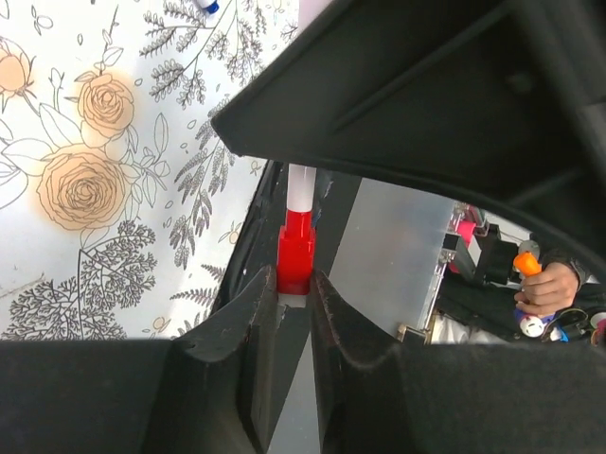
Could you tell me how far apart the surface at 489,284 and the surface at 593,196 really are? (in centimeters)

94.9 centimeters

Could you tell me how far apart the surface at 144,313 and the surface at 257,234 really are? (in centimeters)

9.8 centimeters

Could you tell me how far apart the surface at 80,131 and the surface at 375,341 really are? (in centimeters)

16.0 centimeters

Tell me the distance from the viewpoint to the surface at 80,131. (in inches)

6.5 inches

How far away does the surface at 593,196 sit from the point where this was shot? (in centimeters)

8.4 centimeters

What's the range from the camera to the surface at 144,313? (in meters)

0.212 meters

